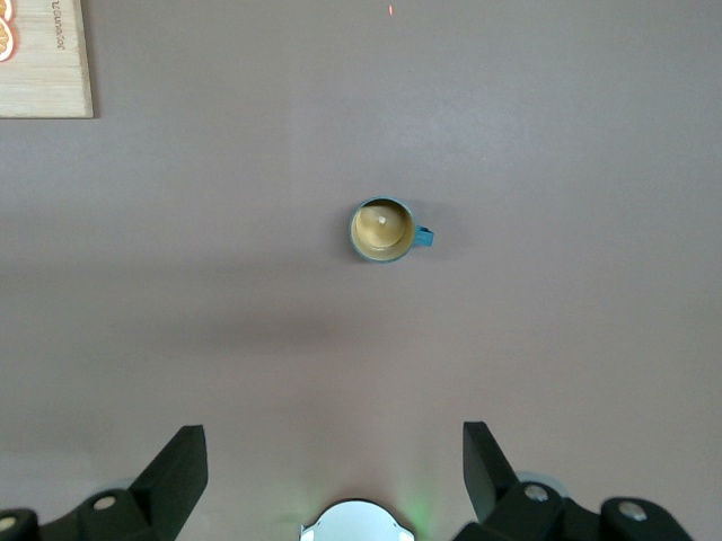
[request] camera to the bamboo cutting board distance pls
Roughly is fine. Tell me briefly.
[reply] The depth of the bamboo cutting board is 58 centimeters.
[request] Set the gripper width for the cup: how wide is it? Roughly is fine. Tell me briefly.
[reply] To fit around the cup, the fingers should spread 9 centimeters.
